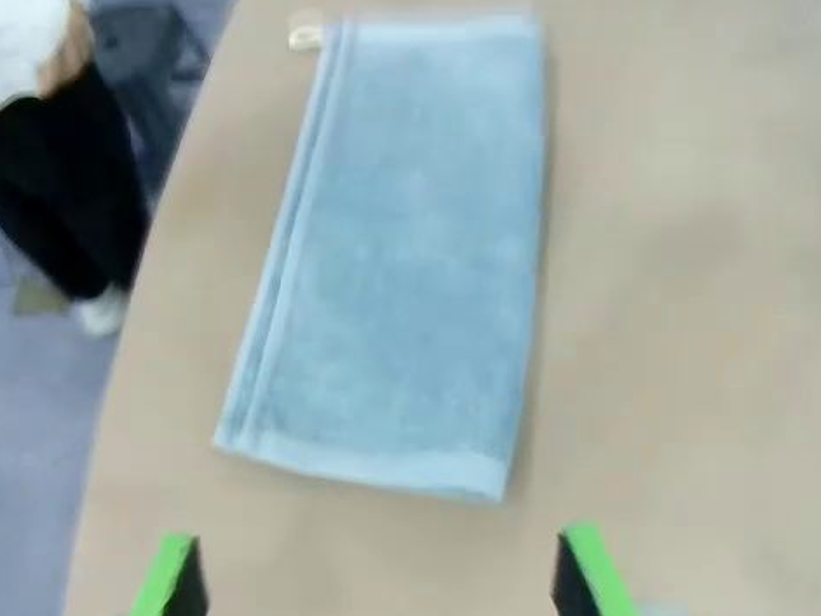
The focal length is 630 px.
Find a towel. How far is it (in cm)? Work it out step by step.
Position in the image: (410, 248)
Edge pixels: (276, 222), (539, 264)
Size in the image = sqrt((539 - 276)**2 + (264 - 222)**2) = 266 px
True size ~ 17.7 cm
Distance = focal length * true size / size in the image = 630 * 17.7 / 266 = 41.9 cm
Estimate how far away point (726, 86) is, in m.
0.427
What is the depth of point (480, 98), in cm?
43.4
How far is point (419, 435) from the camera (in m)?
0.364
